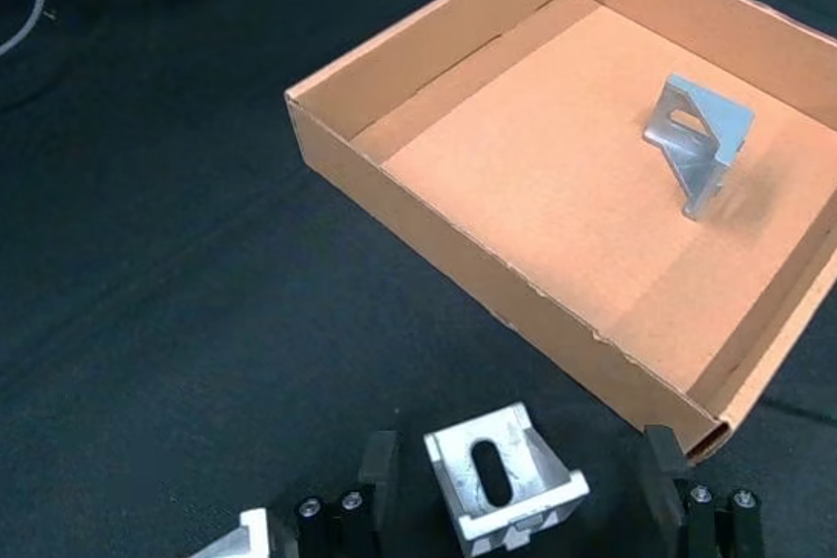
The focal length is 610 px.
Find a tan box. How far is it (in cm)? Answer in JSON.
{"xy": [480, 126], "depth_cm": 28.6}
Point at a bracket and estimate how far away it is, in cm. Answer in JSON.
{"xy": [701, 154], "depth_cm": 26.2}
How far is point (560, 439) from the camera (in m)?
0.205
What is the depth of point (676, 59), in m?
0.325
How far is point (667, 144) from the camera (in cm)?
28.1
